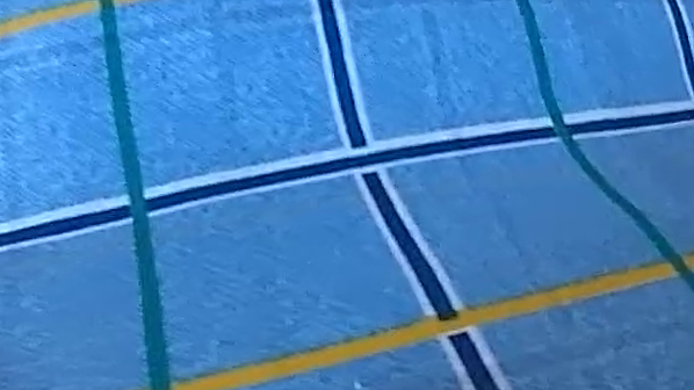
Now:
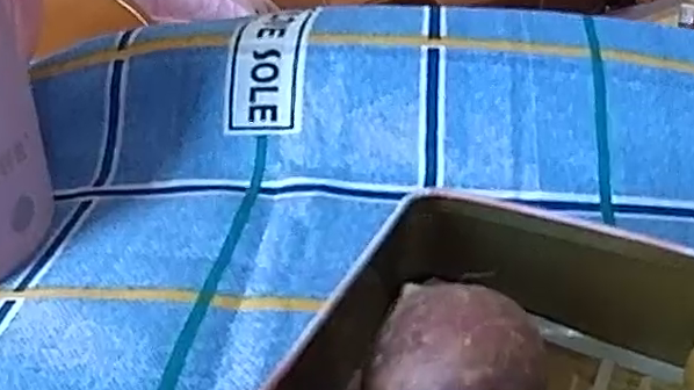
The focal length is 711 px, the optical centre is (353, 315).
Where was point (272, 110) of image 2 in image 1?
out of view
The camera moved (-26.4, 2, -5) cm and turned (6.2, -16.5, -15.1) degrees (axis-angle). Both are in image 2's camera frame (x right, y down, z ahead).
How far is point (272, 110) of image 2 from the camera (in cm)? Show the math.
Match in image 1: out of view, so can't triangulate
Depth ≈ 31.7 cm
